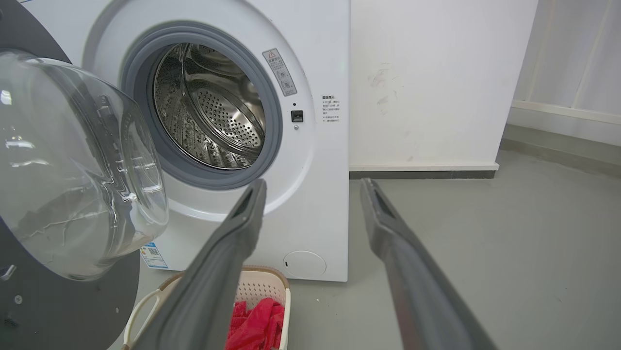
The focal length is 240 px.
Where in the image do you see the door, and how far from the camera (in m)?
[72, 160], 0.248 m

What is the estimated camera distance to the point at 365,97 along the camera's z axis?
97.8 centimetres

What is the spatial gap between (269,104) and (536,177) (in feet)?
4.211

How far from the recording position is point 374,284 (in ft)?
2.195

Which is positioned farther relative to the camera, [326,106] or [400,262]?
[326,106]

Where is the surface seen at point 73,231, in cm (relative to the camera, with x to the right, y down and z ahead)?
(-25.2, 6.3, 25.3)

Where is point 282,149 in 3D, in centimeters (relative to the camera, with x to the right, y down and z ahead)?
(-5.1, -4.7, 49.7)

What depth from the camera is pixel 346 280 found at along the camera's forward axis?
0.651 metres

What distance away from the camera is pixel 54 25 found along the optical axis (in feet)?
1.362

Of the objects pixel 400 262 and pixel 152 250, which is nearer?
pixel 400 262

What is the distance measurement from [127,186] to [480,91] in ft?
3.734

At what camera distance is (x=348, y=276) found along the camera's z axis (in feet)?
2.289

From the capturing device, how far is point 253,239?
0.298 feet

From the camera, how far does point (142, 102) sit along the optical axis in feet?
1.692

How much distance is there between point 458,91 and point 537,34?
0.694 m

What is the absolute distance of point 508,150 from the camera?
1312 mm

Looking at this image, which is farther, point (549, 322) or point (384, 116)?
point (384, 116)

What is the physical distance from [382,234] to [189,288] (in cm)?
6.3
